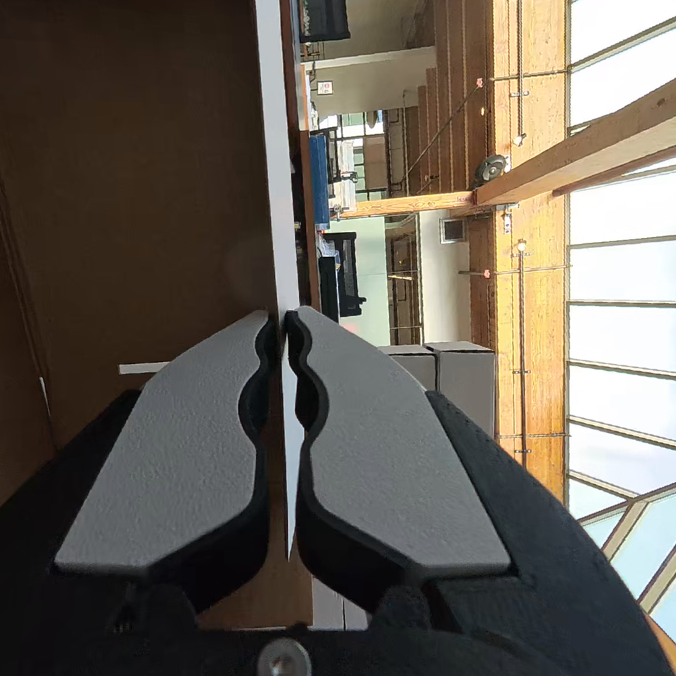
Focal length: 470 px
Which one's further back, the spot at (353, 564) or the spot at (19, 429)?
It's the spot at (19, 429).
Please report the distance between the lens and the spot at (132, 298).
The camera is 16.0 cm from the spot at (132, 298).
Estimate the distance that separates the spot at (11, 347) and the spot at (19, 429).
Approximately 3.0 cm.
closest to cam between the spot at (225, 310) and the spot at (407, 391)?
Should be the spot at (407, 391).
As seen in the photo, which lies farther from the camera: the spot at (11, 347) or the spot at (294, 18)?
The farther one is the spot at (294, 18).
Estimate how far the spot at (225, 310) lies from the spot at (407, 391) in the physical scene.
Best guess: 8.6 cm.
